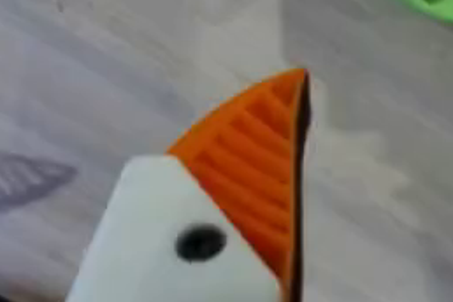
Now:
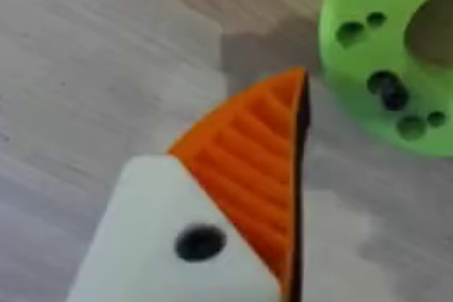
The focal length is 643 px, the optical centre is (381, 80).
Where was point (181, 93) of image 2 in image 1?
out of view
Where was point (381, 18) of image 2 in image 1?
out of view
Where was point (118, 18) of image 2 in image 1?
out of view
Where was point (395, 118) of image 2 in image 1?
out of view
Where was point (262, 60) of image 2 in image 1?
out of view
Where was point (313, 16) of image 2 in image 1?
out of view
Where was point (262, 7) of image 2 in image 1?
out of view
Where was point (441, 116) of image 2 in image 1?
out of view
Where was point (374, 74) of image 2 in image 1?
out of view
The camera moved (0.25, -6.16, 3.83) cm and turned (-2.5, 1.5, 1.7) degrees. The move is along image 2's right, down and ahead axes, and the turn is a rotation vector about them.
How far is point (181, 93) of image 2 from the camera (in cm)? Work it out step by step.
In image 1: out of view, so can't triangulate
Depth by eye ≈ 22.4 cm
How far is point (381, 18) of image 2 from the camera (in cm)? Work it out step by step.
In image 1: out of view, so can't triangulate
Depth by eye ≈ 19.5 cm
